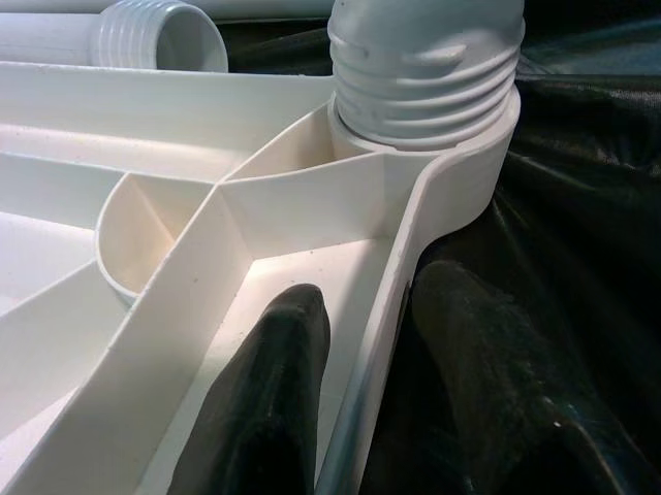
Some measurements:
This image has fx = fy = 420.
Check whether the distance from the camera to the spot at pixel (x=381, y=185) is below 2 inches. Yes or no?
no
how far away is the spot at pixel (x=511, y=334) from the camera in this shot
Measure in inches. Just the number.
2.6
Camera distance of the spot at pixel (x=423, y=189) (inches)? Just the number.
4.4
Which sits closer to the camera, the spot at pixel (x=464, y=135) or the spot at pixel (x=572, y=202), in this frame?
spot at pixel (x=464, y=135)
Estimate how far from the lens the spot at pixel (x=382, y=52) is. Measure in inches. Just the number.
4.0
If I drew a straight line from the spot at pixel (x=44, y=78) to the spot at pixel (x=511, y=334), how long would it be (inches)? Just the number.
9.4
